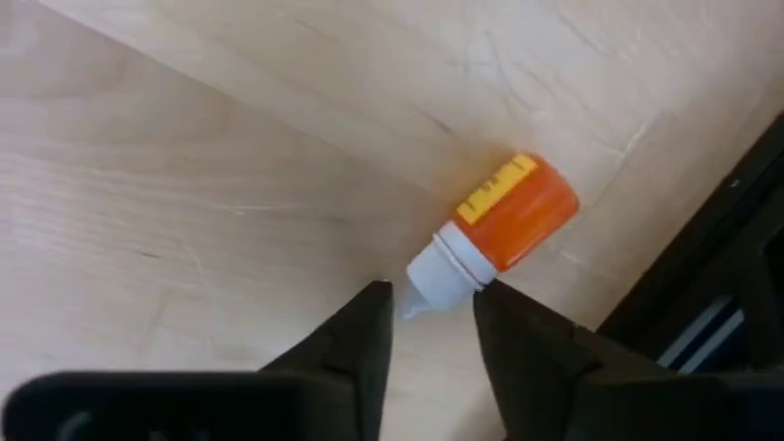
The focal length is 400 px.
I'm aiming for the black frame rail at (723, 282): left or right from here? Right, as far as I can tell.
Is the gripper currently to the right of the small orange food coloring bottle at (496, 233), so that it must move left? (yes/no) no
